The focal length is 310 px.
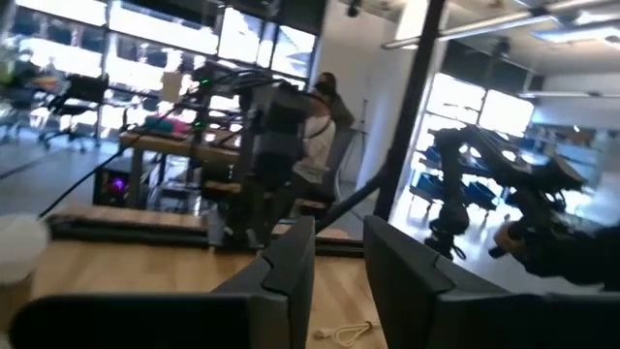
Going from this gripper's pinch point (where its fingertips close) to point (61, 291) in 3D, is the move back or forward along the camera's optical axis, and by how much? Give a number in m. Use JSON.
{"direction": "forward", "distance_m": 0.365}

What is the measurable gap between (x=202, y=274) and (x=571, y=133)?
5.71m

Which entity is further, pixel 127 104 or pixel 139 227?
pixel 127 104

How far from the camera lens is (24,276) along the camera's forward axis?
1.211 feet

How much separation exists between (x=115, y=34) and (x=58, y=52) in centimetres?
66.7

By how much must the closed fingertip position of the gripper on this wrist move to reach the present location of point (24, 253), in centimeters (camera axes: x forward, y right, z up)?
(24.5, -33.8, -6.8)

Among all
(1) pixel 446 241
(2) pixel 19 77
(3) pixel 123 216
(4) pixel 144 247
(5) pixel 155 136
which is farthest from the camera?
(2) pixel 19 77

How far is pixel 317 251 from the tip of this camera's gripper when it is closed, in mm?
693

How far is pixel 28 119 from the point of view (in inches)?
140.25

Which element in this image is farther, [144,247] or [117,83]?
[117,83]

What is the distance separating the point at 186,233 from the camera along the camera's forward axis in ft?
2.36

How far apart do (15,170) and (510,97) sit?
20.968ft

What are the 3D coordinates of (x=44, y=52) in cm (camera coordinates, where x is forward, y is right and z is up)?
(360.8, -311.6, 144.9)

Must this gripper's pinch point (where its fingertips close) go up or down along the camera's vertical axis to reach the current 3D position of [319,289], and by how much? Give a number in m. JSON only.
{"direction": "down", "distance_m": 0.208}

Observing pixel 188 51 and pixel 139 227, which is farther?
pixel 188 51

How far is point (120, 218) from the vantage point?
720mm

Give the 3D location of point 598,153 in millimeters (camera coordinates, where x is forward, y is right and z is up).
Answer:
(4270, 3937, 329)

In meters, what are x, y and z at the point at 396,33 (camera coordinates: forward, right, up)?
(4.203, 1.138, 1.940)

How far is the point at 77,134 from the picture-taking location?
12.409 ft

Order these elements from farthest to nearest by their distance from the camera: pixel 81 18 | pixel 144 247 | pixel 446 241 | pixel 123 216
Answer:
pixel 81 18 → pixel 446 241 → pixel 123 216 → pixel 144 247

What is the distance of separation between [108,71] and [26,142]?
1.33 metres

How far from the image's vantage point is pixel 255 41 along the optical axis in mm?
4054

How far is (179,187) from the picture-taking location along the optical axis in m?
2.75

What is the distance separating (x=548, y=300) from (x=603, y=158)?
5.73 metres

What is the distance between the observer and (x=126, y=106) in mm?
3738

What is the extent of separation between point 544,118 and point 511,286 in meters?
3.15

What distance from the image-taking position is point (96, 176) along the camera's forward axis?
7.140 ft
